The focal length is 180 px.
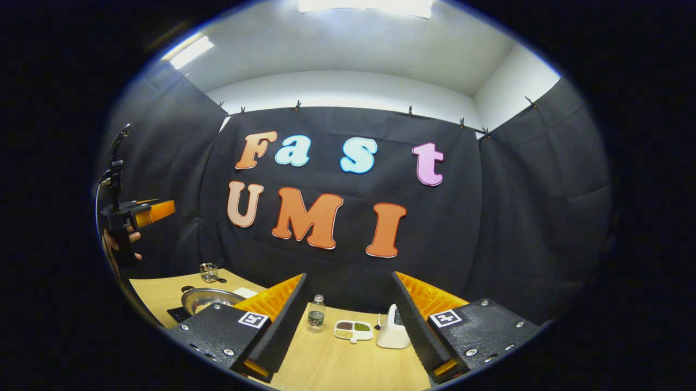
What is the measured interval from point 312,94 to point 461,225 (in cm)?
194.9

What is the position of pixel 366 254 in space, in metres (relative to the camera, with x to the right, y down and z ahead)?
(0.086, 0.310, 0.835)

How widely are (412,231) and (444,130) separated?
79.1 centimetres

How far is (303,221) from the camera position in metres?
0.87

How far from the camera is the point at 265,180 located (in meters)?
0.92

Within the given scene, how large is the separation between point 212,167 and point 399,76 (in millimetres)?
2532

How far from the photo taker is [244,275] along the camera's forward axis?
84.2cm

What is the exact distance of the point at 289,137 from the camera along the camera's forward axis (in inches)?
37.97

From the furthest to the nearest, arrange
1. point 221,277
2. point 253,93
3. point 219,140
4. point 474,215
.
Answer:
point 253,93 > point 219,140 > point 474,215 > point 221,277

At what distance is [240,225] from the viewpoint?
34.97 inches

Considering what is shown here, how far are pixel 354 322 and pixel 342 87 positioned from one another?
7.579 feet

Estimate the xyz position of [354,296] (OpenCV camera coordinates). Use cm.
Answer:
(2.8, 58.5, 79.7)

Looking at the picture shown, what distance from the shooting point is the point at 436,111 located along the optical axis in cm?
160.2

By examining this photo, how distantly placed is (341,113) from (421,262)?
3.644 feet

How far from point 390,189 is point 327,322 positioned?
789 mm

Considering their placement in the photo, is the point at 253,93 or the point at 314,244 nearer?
the point at 314,244

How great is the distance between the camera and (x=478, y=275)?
70.6 centimetres

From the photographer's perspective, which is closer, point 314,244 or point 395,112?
point 314,244

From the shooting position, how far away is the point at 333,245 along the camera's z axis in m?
0.85

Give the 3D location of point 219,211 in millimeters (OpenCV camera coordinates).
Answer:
(-849, 85, 905)

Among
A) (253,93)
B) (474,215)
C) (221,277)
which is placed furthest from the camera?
(253,93)

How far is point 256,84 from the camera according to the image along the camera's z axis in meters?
1.50
